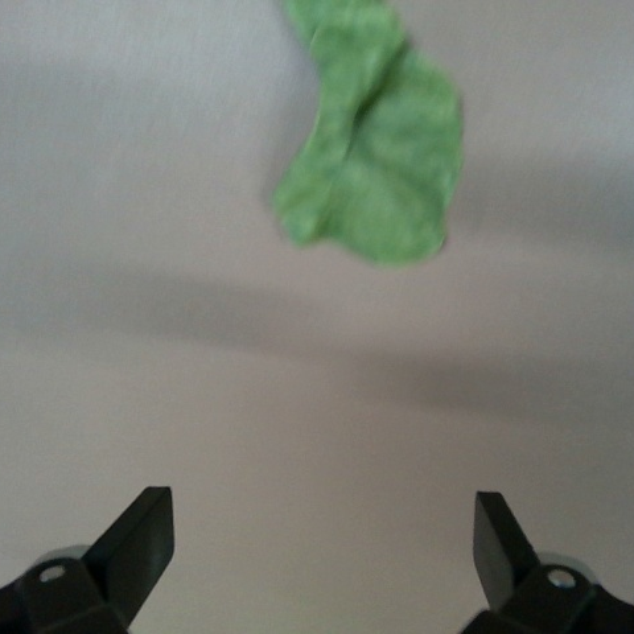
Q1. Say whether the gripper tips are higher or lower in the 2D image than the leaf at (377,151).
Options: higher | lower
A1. lower

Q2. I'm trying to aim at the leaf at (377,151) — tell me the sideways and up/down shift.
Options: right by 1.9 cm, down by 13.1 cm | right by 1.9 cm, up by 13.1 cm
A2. right by 1.9 cm, up by 13.1 cm

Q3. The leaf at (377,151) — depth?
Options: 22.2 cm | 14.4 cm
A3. 22.2 cm

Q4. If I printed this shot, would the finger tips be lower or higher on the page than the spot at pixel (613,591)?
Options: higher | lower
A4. higher

